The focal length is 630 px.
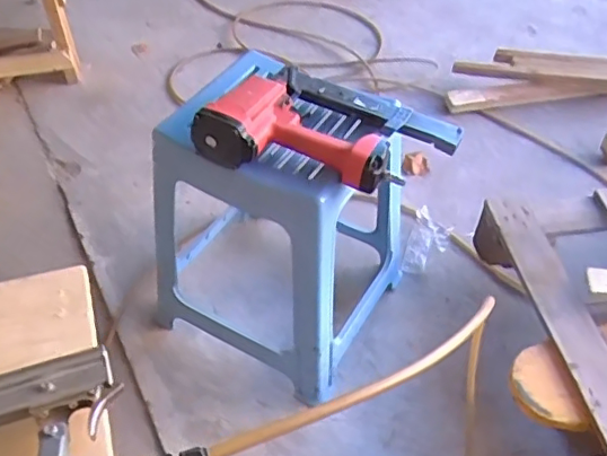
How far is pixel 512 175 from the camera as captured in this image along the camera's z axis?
1.380m

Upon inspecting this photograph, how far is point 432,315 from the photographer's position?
4.063 ft

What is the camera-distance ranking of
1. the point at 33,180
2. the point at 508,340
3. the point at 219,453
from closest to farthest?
the point at 219,453
the point at 508,340
the point at 33,180

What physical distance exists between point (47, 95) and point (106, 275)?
597 mm

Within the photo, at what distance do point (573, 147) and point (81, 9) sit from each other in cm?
139.3

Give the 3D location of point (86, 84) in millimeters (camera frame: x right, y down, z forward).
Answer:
(-556, -368, 1619)

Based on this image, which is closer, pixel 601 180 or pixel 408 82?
pixel 601 180

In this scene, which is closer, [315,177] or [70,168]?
[315,177]

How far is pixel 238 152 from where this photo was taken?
84.3 centimetres

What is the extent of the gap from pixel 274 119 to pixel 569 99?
3.131 ft

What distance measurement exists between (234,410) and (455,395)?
0.413 metres

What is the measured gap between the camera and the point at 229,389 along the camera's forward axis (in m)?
1.132

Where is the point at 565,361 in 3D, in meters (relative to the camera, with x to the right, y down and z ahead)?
(0.412, 0.210, 0.992)

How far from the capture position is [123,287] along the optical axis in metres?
1.255

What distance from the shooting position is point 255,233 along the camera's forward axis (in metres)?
1.315

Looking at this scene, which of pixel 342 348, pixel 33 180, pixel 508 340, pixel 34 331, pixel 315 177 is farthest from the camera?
pixel 33 180

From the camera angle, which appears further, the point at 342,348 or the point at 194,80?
the point at 194,80

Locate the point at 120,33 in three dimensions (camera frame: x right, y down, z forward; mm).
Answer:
(-518, -549, 1784)

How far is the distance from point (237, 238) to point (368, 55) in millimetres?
641

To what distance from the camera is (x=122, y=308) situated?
1.226m

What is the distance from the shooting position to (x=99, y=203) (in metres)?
1.386

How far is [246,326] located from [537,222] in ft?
1.918

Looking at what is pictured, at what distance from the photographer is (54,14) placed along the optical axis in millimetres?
1484
